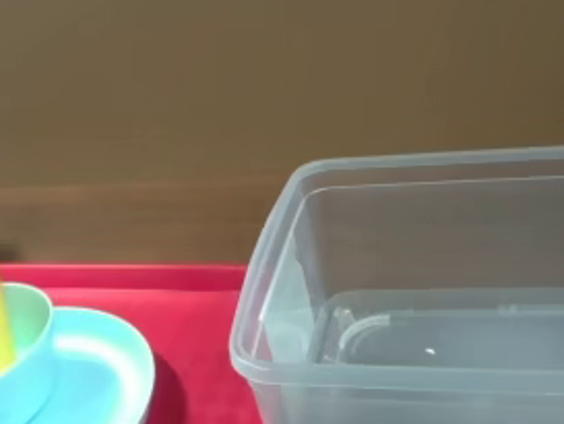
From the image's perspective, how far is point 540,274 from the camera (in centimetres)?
38.5

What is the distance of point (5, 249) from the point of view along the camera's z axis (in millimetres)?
574

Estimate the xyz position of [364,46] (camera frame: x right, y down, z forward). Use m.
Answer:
(0.069, -0.140, 0.567)

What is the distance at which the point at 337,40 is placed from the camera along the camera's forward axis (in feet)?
1.865

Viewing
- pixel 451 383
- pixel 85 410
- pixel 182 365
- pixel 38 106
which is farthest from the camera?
pixel 38 106

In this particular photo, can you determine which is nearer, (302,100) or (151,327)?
(151,327)

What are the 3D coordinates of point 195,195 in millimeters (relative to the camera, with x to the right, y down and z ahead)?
(-80, -15, 617)

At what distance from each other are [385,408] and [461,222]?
0.523 ft

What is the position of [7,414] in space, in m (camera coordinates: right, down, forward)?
(-0.142, 0.105, 0.342)

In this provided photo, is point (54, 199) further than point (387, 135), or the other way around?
point (54, 199)

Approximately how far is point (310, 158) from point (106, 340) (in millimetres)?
290

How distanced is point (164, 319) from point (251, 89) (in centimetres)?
24.8

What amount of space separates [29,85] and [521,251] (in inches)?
19.14

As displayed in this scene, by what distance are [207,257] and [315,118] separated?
174mm

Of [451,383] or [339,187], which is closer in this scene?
[451,383]

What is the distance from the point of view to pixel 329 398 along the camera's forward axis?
244mm

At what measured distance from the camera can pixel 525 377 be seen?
0.737ft

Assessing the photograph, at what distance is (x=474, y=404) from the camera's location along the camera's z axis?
236 millimetres

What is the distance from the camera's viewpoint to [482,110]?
0.575 m

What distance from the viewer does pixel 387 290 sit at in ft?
1.337

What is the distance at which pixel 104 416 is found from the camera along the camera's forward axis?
0.357 m

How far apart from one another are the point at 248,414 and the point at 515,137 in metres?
0.357

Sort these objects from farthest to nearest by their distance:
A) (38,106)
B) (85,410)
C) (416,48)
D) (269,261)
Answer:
1. (38,106)
2. (416,48)
3. (85,410)
4. (269,261)
